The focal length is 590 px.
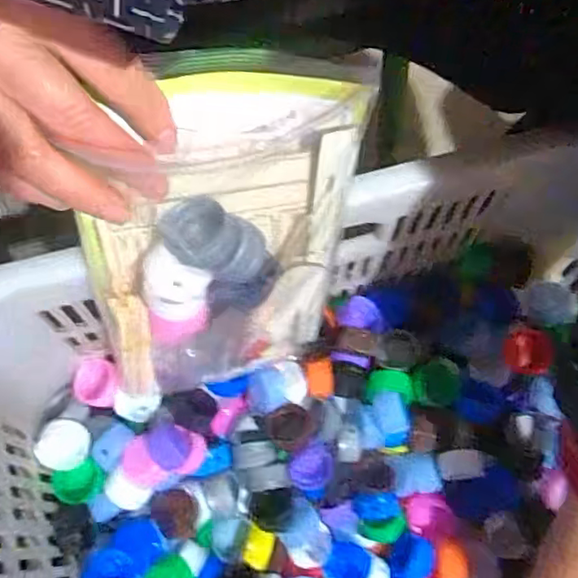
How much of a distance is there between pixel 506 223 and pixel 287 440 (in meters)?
0.233

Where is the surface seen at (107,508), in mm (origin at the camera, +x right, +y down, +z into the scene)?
(-127, 154, 414)

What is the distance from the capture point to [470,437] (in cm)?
44.0

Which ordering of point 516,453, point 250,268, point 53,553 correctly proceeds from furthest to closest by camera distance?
point 516,453, point 53,553, point 250,268

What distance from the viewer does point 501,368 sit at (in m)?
0.444

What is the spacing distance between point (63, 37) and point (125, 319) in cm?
15.3

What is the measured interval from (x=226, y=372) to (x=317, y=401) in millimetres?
87

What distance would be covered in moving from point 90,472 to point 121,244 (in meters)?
0.203

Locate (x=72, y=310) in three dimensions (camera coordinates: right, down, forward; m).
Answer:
(-0.126, 0.013, 0.344)

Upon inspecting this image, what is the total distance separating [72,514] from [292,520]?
153mm

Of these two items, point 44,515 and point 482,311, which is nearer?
point 44,515

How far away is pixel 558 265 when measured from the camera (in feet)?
1.435

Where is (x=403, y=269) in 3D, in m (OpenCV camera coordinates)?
(0.086, -0.014, 0.444)

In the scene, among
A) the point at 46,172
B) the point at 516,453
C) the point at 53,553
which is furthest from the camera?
the point at 516,453

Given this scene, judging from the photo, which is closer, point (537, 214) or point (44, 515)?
point (44, 515)

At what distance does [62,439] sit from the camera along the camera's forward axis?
40.0 centimetres

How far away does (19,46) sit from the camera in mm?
208

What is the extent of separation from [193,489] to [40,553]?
0.105m

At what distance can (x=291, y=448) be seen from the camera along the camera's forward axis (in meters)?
0.433

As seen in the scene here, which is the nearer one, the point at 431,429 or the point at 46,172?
the point at 46,172

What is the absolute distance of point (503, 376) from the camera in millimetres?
442

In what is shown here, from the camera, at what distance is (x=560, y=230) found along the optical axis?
17.17 inches

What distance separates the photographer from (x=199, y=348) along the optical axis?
1.218ft
